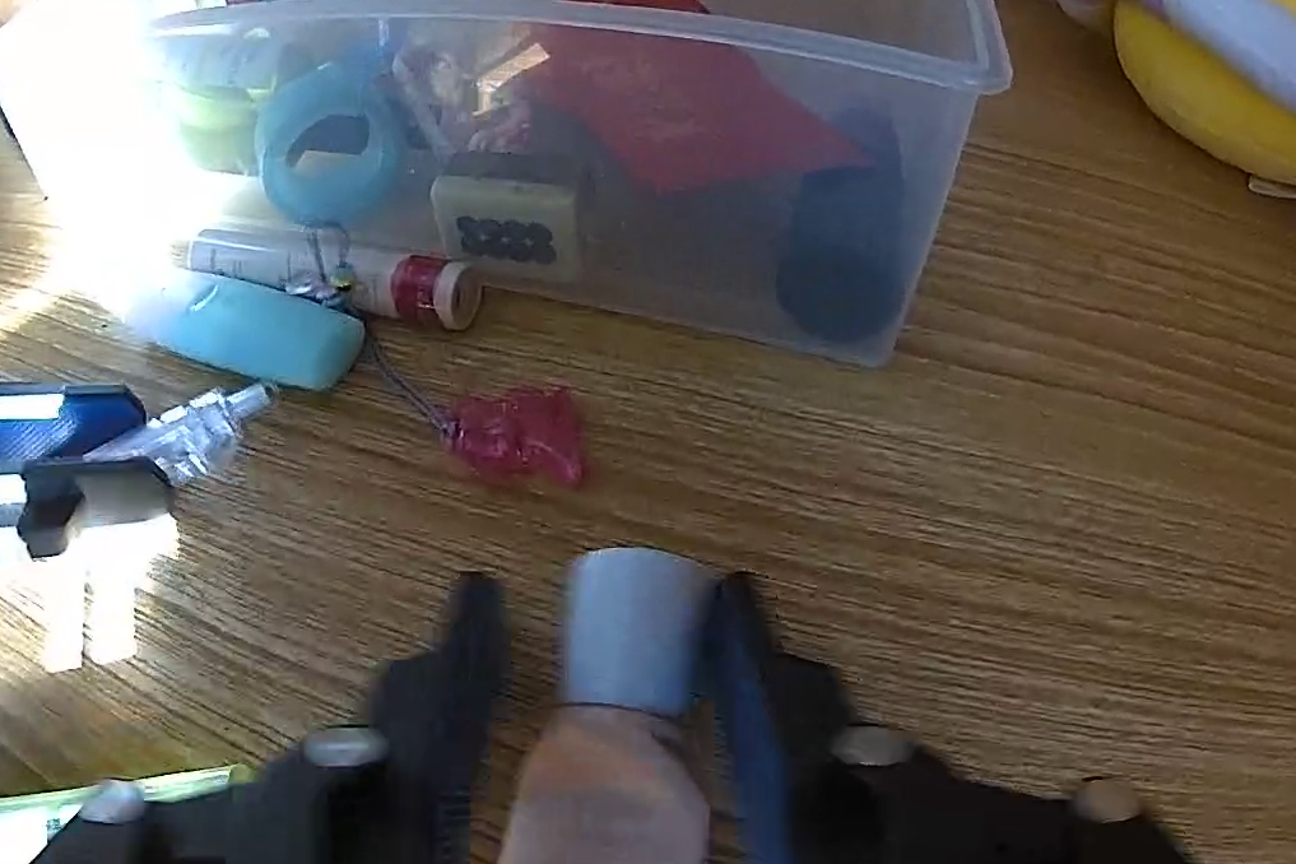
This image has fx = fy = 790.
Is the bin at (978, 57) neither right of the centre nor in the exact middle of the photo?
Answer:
no
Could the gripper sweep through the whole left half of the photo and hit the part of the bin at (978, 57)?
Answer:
no
